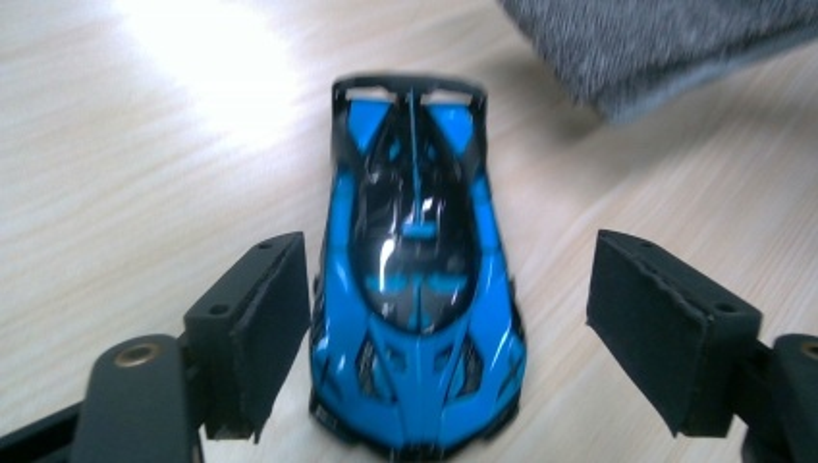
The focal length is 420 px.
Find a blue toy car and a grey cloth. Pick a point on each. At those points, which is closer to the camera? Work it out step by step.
Blue toy car: pixel (419, 338), depth: about 12.7 cm
Grey cloth: pixel (631, 51), depth: about 17.9 cm
Comparison: 12.7 < 17.9
Closer: blue toy car
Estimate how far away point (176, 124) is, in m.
0.20
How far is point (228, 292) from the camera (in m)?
0.07
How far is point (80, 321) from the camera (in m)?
0.14
